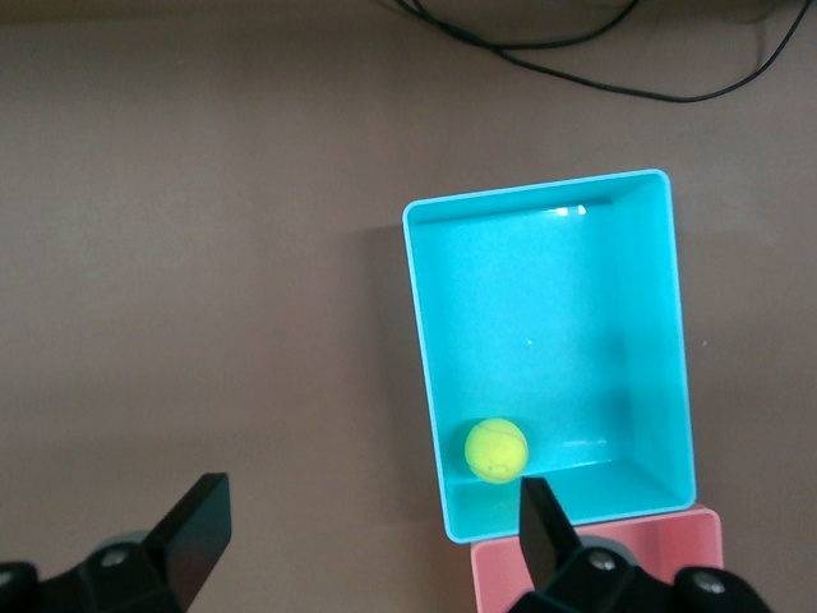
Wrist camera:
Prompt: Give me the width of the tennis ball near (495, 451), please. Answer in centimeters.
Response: It's about 6.6 cm across.

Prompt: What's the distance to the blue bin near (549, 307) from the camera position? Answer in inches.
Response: It's about 21.5 in away.

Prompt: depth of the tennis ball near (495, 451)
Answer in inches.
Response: Somewhere near 19.5 in.

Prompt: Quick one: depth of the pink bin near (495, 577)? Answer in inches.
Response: Roughly 22.2 in from the viewpoint.

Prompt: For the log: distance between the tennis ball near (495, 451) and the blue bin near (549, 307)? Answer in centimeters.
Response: Best guess: 16.8 cm.

